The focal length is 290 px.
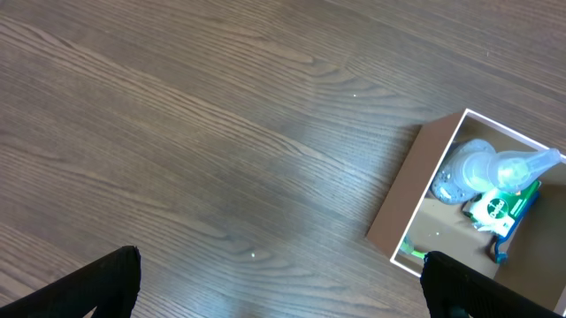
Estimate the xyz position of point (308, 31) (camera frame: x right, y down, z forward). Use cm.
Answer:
(3.6, -19.0, 42.3)

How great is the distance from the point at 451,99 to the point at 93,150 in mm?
529

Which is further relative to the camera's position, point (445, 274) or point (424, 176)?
point (424, 176)

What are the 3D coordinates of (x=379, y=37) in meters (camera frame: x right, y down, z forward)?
(0.141, -0.181, 0.420)

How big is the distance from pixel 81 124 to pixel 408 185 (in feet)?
1.53

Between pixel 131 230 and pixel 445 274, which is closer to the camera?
pixel 445 274

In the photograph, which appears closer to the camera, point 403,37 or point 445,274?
point 445,274

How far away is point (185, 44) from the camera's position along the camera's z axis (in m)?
0.42

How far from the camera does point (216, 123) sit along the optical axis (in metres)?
0.42

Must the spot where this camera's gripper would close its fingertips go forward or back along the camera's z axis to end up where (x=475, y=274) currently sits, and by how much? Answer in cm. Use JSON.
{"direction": "back", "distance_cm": 2.0}

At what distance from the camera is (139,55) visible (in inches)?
16.77

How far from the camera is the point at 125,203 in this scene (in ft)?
1.36

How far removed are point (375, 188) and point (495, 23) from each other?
0.993 feet

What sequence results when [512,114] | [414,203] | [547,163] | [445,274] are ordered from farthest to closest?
[512,114] > [414,203] > [547,163] > [445,274]

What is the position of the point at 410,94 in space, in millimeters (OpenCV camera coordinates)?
(184, -95, 415)

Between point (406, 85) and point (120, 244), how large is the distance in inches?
18.68

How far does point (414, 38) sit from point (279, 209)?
0.32 meters

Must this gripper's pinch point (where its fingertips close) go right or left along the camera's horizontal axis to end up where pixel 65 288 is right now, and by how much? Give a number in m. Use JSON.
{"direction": "left", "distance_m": 0.049}

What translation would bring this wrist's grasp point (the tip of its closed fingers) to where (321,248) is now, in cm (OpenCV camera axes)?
(5.4, 9.2, 31.1)

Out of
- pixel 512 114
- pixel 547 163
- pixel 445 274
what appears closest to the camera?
pixel 445 274

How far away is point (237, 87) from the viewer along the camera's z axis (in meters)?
0.42

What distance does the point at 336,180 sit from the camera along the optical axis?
41.1cm

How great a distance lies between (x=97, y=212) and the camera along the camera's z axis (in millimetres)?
416

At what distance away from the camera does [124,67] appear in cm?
42.6

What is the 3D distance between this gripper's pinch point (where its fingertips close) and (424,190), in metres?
0.26

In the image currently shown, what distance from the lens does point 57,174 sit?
16.54 inches

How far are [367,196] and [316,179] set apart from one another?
7.7 centimetres
